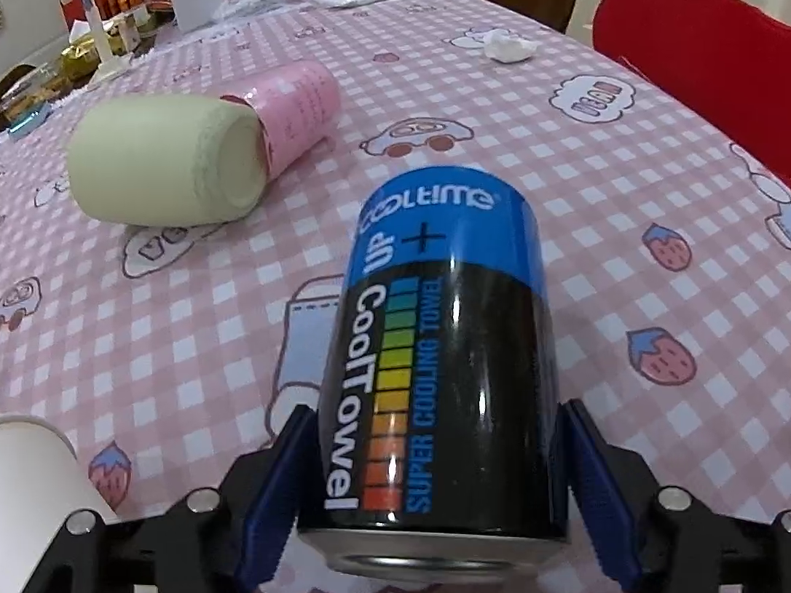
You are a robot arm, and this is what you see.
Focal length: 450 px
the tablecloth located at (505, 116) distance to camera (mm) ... 286
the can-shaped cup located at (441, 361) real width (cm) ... 5.6
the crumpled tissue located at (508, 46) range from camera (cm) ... 33.9
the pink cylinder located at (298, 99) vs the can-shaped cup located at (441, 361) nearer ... can-shaped cup
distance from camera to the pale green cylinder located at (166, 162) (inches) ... 7.0
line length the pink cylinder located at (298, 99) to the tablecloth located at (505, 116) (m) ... 0.138
